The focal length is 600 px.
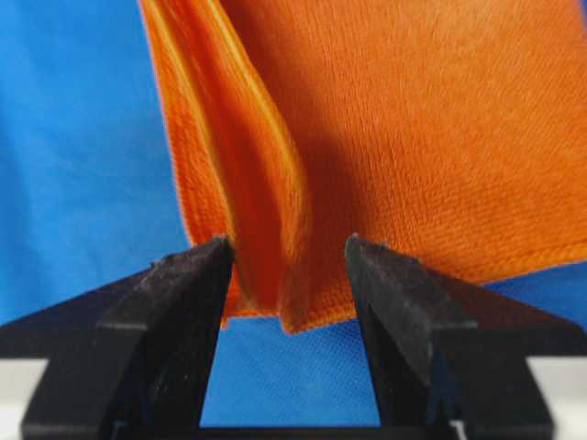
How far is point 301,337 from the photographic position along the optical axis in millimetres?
200

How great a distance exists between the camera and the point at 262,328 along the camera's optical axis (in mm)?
203

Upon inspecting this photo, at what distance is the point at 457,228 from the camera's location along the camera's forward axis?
0.590 ft

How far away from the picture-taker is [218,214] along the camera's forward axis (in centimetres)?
19.5

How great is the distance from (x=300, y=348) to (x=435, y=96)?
9.3cm

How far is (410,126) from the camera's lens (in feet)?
0.61

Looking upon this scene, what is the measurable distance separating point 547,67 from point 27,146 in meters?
0.18

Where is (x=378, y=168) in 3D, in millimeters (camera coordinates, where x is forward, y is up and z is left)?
(185, 19, -28)

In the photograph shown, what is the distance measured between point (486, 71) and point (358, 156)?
0.05 metres

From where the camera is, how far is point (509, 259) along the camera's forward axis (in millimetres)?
175

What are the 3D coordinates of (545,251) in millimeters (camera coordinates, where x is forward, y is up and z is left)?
(174, -7, -75)

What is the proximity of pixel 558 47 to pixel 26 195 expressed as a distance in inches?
7.38

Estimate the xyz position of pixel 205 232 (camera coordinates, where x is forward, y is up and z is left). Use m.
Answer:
(0.194, -0.001, 0.027)

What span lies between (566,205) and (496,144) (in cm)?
2.7

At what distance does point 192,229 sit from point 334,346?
61mm

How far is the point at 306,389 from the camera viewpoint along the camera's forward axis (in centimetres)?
19.8

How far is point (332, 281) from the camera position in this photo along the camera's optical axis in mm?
189

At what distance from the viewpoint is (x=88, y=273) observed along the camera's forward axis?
0.21 metres
